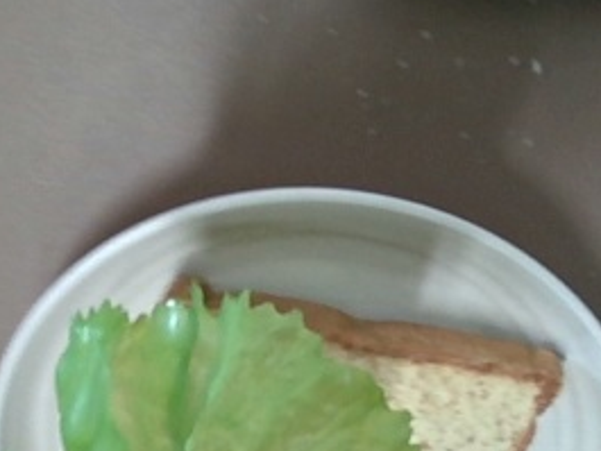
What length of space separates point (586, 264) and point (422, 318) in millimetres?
52

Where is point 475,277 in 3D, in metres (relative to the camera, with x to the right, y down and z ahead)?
(0.047, 0.014, 0.241)

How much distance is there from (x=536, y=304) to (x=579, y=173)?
39 millimetres

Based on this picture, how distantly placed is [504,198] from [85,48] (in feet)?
0.405

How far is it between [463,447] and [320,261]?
6.7cm

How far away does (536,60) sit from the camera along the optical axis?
23.8 cm

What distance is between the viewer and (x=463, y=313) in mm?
247

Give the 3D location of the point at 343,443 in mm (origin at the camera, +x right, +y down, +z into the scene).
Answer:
(8, 39, 154)

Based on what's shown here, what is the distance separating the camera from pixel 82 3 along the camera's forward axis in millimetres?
238

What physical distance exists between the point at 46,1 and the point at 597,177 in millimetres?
157

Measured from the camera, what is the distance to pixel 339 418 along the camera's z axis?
0.512 feet

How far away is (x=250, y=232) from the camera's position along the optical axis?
236mm

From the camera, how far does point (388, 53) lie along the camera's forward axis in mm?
239

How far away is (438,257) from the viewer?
0.238m

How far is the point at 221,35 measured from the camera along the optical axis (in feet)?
0.785

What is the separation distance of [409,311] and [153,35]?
0.103m

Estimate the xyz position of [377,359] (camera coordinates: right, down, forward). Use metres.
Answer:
(0.021, 0.036, 0.236)

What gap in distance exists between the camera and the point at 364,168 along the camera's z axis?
0.252 metres
